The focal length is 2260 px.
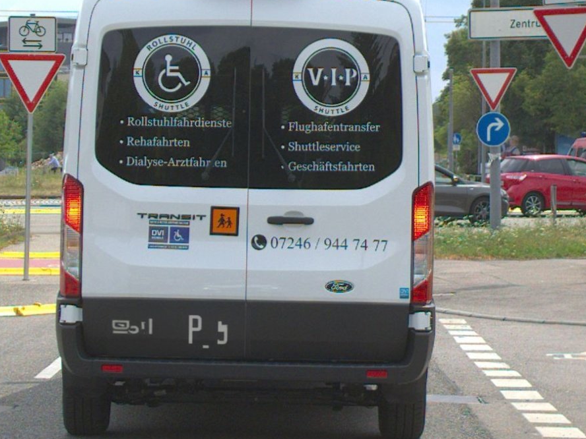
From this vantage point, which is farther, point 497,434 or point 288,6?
point 497,434

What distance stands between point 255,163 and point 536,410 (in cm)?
404

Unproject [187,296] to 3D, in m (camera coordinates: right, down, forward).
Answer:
(-0.52, 0.38, 11.15)

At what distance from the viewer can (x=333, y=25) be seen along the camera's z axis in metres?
11.3

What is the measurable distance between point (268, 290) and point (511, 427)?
298 cm

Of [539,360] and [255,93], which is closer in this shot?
[255,93]

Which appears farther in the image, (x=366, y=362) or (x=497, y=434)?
(x=497, y=434)

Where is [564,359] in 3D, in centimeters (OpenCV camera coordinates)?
(220, 113, 1837)

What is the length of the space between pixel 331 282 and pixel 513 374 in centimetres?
609

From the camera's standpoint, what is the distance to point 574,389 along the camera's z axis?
52.2 feet

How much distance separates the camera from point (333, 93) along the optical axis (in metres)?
11.2

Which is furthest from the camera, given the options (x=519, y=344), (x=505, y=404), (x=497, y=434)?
(x=519, y=344)

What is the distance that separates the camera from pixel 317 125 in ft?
36.9

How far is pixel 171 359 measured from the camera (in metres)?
11.2

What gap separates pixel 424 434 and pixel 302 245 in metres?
1.46

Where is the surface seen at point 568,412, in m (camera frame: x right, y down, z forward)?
(1.76, 1.23, 14.52)

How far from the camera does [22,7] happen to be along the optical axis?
89.9ft

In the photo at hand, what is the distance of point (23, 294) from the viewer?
24.9 meters

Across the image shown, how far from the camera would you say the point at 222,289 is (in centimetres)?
1127

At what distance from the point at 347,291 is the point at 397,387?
1.74 feet

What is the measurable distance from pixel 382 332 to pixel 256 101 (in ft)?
4.28

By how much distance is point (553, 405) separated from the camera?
15.1m

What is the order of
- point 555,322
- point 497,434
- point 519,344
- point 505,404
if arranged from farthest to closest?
1. point 555,322
2. point 519,344
3. point 505,404
4. point 497,434
